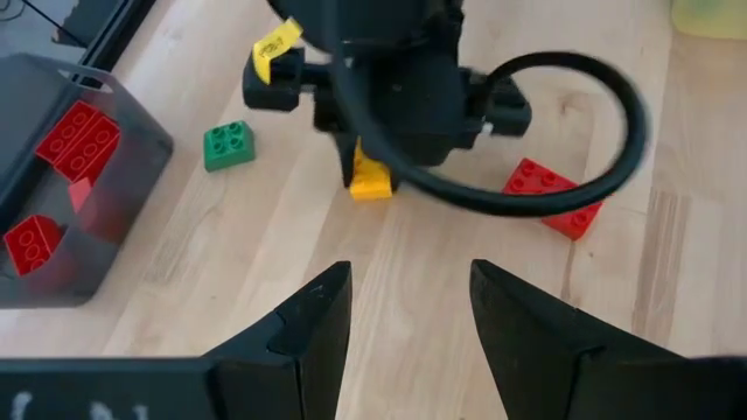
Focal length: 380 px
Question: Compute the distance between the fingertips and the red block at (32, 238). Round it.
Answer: The Euclidean distance from the gripper fingertips to the red block at (32, 238) is 15 inches.

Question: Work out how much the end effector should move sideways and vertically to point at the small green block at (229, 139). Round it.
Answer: The planar move that aligns the end effector with the small green block at (229, 139) is 5 inches to the left and 0 inches up.

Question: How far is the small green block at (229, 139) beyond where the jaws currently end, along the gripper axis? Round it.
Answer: Along the gripper's pointing direction, the small green block at (229, 139) lies ahead of the fingertips by 9 inches.

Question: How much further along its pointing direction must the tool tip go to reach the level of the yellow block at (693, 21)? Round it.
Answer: The yellow block at (693, 21) lies ahead of the gripper tips, along the gripper axis, by 10 inches.

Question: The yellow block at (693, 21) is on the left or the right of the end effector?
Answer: Measured against the claw, the yellow block at (693, 21) lies right.

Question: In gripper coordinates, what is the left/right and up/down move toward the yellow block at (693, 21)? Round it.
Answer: The in-plane displacement from the gripper axis to the yellow block at (693, 21) amounts to 10 inches to the right and 4 inches up.

